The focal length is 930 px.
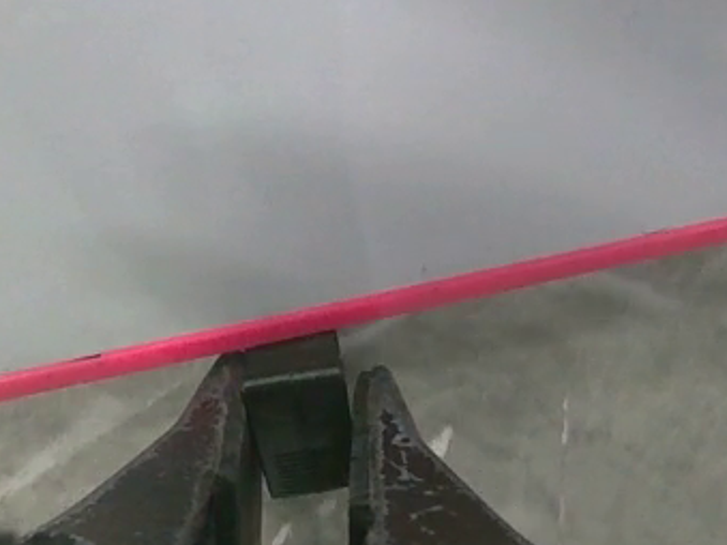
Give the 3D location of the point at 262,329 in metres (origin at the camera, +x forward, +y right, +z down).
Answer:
(0.155, -0.017, 0.010)

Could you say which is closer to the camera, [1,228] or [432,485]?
[432,485]

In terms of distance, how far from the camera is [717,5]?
153 mm

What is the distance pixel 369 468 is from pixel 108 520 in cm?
2.8

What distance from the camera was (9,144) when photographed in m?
0.152

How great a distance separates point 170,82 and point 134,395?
5.2cm

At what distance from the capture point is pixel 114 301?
15.6 cm

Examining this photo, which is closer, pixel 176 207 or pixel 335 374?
pixel 335 374

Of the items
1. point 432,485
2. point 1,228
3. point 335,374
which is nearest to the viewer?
point 432,485

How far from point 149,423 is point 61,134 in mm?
50

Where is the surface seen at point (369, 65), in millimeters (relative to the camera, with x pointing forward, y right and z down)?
(152, 1, -34)

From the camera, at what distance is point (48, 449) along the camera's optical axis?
151 millimetres

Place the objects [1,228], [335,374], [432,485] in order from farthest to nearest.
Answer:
[1,228] → [335,374] → [432,485]

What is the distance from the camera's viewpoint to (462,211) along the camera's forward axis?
157 millimetres

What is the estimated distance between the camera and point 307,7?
14.9cm

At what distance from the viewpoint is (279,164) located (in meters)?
0.154

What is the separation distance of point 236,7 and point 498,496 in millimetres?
92

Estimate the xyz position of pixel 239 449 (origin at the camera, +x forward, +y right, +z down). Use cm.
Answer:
(10.7, -1.4, 2.0)

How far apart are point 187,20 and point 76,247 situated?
4.2cm

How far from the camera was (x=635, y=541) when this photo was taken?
162mm

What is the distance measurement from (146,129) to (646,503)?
0.107 m

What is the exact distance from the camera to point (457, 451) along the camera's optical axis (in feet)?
0.517
